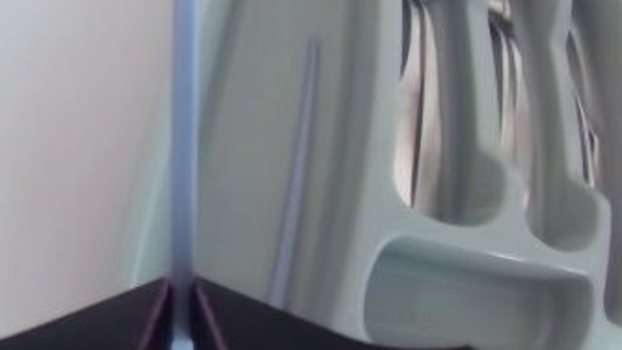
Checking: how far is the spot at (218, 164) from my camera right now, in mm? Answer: about 195 millimeters
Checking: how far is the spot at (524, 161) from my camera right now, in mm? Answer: about 226 millimeters
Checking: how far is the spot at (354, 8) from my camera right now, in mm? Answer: about 228 millimeters
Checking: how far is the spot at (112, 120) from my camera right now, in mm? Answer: about 194 millimeters
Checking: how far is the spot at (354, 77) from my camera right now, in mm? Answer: about 201 millimeters
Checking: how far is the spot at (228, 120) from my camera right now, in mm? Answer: about 203 millimeters
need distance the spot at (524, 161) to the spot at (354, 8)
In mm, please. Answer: about 130 millimeters
